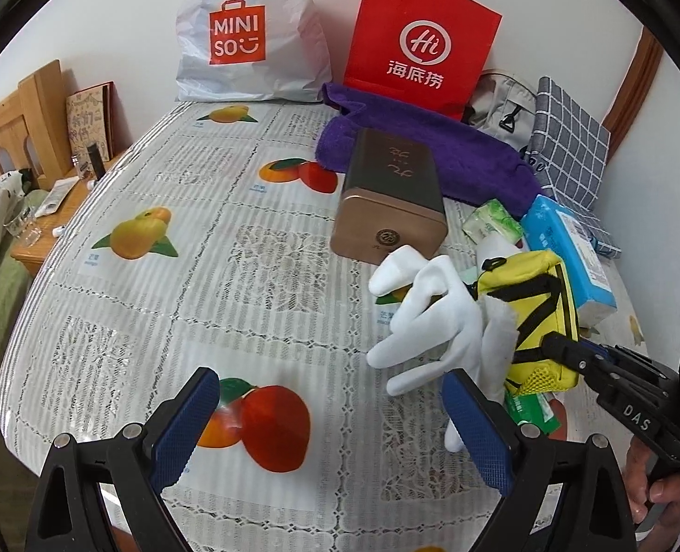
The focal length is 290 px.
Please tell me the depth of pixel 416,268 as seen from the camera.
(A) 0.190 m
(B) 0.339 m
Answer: (A)
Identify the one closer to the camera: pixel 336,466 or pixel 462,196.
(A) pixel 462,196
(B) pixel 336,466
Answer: (B)
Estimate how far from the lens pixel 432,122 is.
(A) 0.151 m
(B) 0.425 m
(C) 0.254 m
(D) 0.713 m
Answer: (B)
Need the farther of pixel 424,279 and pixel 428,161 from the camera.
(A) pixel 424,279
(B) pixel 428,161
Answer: (B)
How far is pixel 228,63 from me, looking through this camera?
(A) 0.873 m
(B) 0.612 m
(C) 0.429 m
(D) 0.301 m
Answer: (D)
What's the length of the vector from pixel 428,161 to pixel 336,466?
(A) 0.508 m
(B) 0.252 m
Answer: (B)
